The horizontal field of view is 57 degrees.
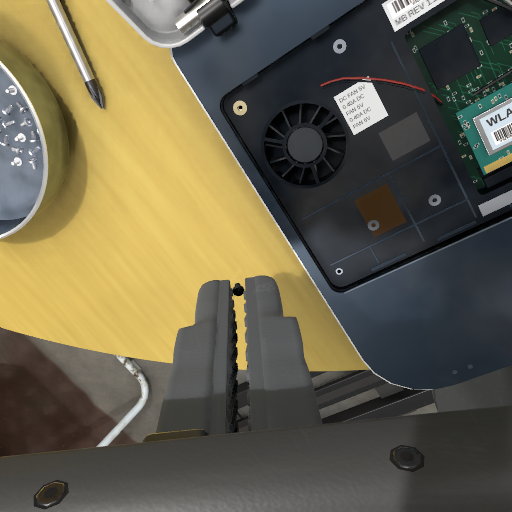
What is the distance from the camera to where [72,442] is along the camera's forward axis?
1409mm

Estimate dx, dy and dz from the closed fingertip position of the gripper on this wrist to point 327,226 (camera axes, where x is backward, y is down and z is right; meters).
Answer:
(-0.033, -0.029, 0.035)

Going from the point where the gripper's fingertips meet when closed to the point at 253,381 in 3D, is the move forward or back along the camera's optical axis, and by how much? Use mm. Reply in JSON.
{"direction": "back", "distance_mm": 56}

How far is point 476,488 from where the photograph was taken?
6.1 centimetres

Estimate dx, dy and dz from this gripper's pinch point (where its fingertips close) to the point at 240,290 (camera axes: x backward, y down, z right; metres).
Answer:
(0.004, -0.005, 0.000)

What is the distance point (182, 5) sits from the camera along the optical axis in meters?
0.159

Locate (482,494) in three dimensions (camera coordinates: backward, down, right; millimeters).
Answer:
(-60, 30, 29)

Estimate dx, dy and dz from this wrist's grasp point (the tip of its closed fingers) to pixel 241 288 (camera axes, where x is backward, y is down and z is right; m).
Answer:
(0.005, -0.006, 0.001)

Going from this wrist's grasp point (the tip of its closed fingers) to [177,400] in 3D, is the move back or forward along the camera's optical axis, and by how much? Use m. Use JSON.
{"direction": "back", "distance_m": 0.061}

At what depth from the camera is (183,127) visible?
20.6 cm

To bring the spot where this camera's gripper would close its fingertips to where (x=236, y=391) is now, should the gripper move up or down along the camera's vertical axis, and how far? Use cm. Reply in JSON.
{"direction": "down", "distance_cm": 2.0}

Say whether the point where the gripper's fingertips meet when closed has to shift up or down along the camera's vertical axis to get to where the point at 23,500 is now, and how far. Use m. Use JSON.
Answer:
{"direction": "down", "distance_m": 0.018}

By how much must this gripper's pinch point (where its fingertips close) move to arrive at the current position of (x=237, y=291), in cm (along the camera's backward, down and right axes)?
(0.4, -0.5, -0.1)

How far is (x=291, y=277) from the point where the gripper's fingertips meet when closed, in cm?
7.0

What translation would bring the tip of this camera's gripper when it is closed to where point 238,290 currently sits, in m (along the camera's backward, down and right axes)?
(0.004, -0.005, 0.000)

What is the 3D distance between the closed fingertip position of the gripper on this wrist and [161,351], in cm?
11.3

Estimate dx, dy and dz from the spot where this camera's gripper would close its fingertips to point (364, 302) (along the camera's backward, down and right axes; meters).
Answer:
(-0.040, 0.003, 0.052)
